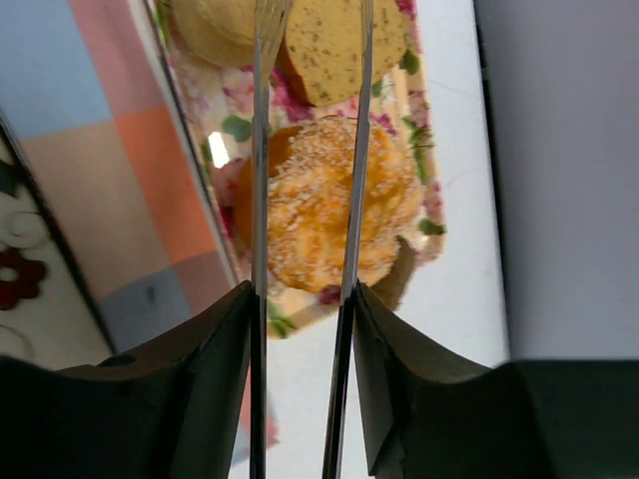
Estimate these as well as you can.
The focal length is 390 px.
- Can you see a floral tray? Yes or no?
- Yes.
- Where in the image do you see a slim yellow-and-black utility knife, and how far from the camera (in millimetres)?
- The camera can't see the slim yellow-and-black utility knife from here.
